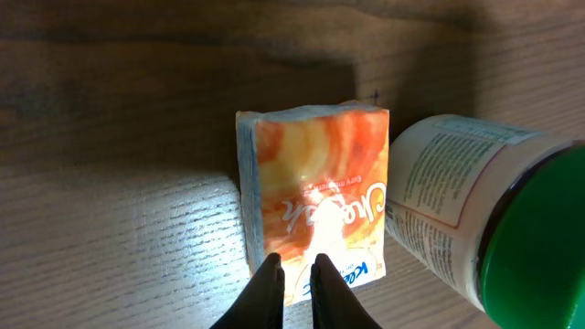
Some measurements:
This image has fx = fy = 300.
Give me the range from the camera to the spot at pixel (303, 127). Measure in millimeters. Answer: That's 92 millimeters.
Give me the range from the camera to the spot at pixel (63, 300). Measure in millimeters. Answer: That's 114 millimeters.
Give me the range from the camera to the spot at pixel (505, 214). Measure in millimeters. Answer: That's 85 millimeters.
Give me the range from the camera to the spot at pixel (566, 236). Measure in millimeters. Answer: That's 73 millimeters.
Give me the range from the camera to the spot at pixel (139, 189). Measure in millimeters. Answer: That's 110 millimeters.
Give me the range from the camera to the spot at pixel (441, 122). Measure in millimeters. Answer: That's 126 millimeters.
